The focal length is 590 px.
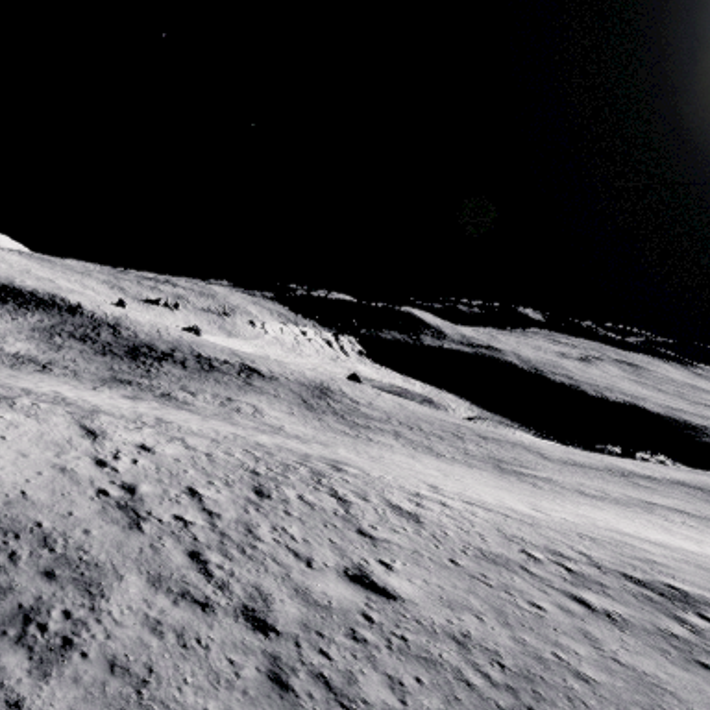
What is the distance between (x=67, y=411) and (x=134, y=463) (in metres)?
7.15

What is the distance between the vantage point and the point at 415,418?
63803mm

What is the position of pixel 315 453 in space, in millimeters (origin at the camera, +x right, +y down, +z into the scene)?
(-1900, 4546, 29248)

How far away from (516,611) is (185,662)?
7.44 metres

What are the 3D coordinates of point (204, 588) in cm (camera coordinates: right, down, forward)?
(-285, 433, 1201)

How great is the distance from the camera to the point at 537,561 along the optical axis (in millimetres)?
17663

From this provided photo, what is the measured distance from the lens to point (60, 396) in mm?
29241

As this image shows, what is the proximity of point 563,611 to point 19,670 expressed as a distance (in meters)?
11.0

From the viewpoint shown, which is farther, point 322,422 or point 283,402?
point 283,402

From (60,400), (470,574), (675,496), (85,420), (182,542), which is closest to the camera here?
(182,542)

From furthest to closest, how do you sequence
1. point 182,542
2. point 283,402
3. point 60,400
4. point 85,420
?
point 283,402, point 60,400, point 85,420, point 182,542

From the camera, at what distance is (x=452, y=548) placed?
56.3 ft

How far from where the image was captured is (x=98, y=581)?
37.6ft

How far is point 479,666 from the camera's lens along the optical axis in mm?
11472

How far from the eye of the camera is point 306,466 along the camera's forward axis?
23.5 meters

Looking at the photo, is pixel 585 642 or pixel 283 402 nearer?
pixel 585 642

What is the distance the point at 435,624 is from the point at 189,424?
19.3 m

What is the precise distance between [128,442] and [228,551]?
8.31 metres

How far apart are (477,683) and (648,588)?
877 centimetres

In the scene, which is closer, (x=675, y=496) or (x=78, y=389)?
(x=78, y=389)

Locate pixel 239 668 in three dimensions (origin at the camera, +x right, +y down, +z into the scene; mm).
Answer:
(-1796, 4776, 10051)

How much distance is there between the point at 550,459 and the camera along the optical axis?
54364 mm

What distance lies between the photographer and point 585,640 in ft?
43.4
